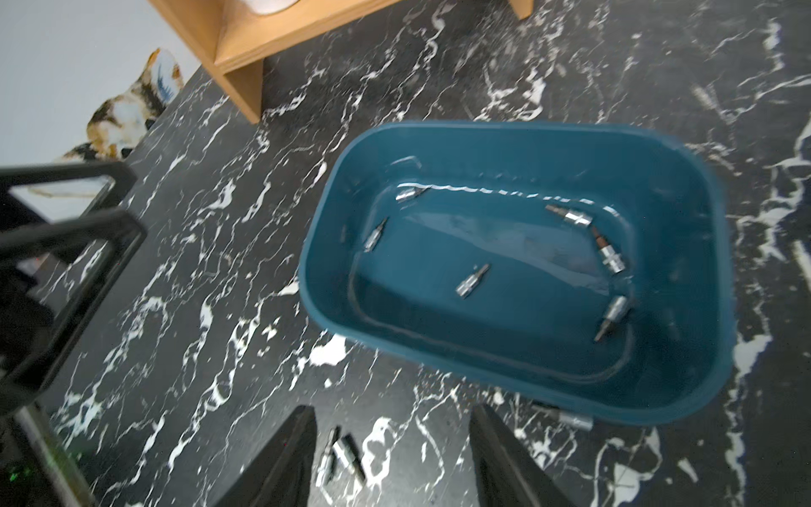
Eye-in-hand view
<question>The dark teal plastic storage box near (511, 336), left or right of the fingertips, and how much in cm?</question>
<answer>Right: 8.8cm</answer>
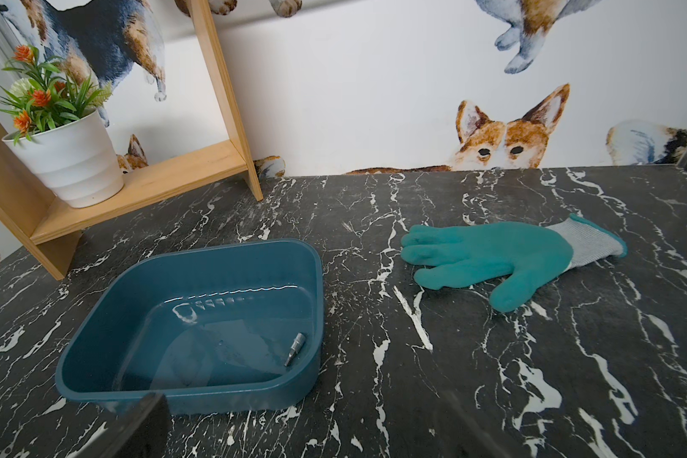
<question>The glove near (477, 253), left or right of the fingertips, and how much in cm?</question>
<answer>Right: 19.8cm</answer>
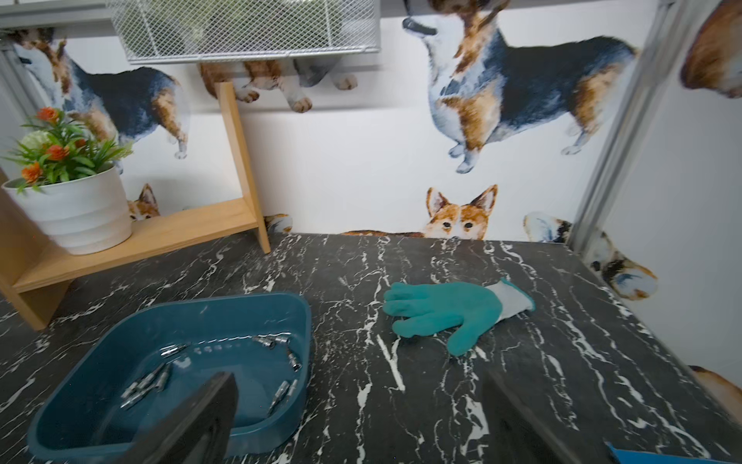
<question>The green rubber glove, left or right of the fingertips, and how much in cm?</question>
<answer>Right: 11.6cm</answer>
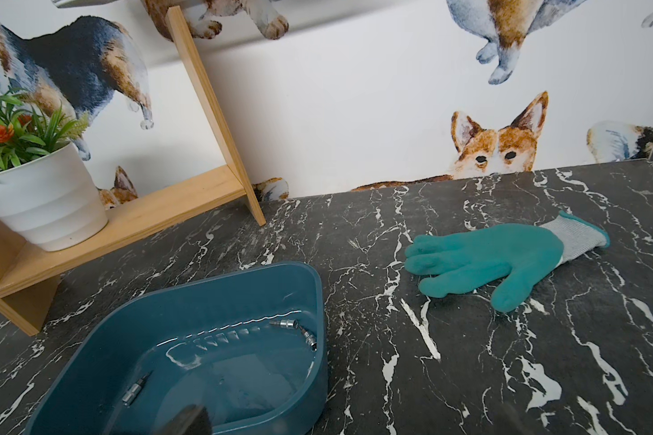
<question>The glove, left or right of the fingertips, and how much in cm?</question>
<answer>Right: 19.0cm</answer>
